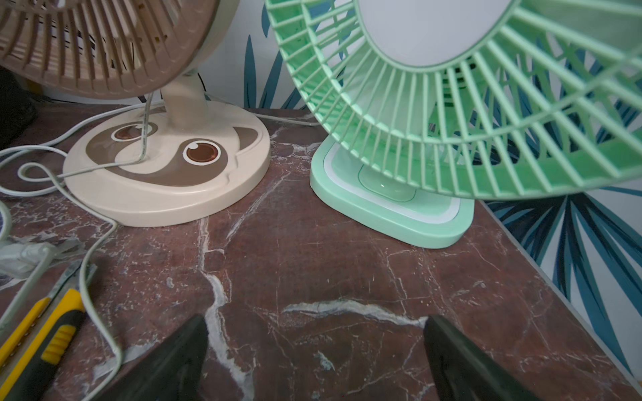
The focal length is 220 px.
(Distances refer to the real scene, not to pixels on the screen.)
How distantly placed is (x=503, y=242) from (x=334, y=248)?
0.623 ft

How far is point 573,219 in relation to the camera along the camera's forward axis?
254 millimetres

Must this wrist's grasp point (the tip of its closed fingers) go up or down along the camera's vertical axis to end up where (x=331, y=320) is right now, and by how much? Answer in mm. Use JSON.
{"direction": "down", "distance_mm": 39}

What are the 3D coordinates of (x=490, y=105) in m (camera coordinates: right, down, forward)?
(0.076, -0.038, 0.099)

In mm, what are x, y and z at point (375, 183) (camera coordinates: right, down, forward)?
(67, -16, 254)

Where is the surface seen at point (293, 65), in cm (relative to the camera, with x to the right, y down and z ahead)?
(-1.6, -8.8, 16.1)

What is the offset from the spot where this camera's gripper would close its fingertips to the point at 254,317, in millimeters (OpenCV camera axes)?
(-48, 35, 78)

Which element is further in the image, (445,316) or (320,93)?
(445,316)

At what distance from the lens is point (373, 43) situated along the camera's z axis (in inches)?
4.30

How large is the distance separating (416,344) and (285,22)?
229mm

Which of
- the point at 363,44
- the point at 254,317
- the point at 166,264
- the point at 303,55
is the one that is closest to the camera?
the point at 363,44

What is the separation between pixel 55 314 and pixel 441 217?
0.316 metres

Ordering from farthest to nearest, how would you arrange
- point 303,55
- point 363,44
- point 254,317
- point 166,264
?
point 166,264
point 254,317
point 303,55
point 363,44

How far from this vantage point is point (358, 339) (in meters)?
0.170

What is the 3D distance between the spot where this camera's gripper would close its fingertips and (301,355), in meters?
0.084

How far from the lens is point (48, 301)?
6.11 inches

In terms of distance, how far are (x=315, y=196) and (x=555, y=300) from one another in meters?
0.246

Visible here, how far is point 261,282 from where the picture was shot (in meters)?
0.191

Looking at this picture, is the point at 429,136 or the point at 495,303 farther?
the point at 495,303

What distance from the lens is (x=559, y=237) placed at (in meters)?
0.268

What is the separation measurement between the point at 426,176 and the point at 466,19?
7.7 cm

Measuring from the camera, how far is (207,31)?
0.453ft

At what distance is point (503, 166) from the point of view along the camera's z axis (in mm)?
113

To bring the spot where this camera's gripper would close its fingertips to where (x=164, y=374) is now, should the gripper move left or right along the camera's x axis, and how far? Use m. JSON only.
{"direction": "left", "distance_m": 0.048}

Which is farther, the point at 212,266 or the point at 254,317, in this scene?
the point at 212,266

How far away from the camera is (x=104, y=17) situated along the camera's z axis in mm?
138

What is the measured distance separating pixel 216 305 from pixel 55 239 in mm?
162
